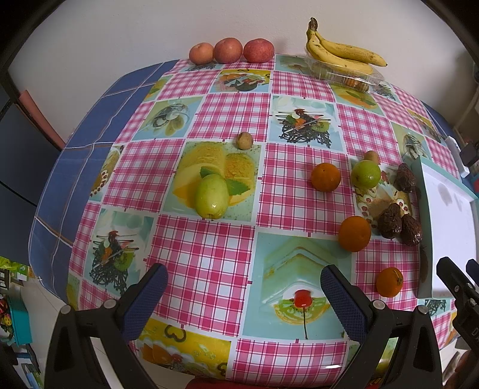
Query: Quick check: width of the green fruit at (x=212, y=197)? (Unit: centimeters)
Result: About 3.4 centimeters.
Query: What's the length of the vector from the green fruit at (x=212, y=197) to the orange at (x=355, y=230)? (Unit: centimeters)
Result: The distance is about 14.7 centimeters.
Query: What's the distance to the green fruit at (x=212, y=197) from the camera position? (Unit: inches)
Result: It's roughly 7.0 inches from the lens.
